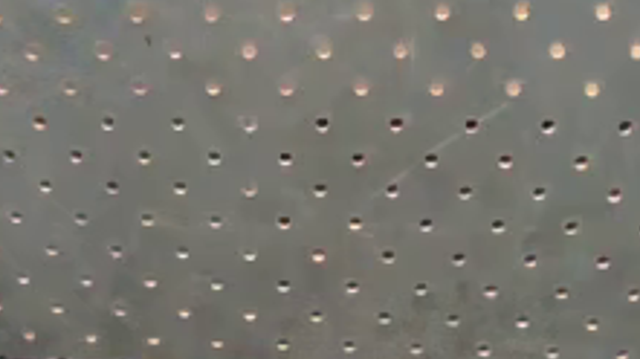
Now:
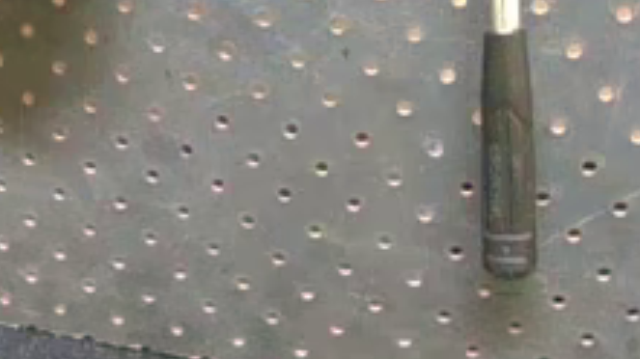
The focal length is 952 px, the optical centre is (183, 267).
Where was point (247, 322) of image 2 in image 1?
[97, 318]
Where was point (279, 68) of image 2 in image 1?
[86, 62]
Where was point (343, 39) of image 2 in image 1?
[143, 26]
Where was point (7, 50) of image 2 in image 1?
out of view
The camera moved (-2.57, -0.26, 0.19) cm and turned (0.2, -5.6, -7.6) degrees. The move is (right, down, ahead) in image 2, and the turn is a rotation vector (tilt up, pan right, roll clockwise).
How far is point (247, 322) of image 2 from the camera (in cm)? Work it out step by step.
Same point in image 1: (97, 318)
Lens distortion: small
Without the rotation = (97, 318) rotated by (-0.2, 5.6, 7.6) degrees = (184, 315)
Shift in x = 184 − 247 = -63 px
Pixels from centre = 184 − 183 = 1 px
Depth = (focal length × move right − pixels from centre × move ahead) / shift = (952 × (-2.57) − 1 × 0.19) / (-63) = (-2446.64 − 0.19) / (-63) = -2446.83 / (-63) = 38.8 cm
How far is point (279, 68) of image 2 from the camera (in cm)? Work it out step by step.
Same point in image 1: (86, 62)
Lens distortion: small
Without the rotation = (86, 62) rotated by (-0.2, 5.6, 7.6) degrees = (207, 61)
Shift in x = 207 − 279 = -72 px
Pixels from centre = 207 − 183 = 24 px
Depth = (focal length × move right − pixels from centre × move ahead) / shift = (952 × (-2.57) − 24 × 0.19) / (-72) = (-2446.64 − 4.56) / (-72) = -2451.2 / (-72) = 34.0 cm
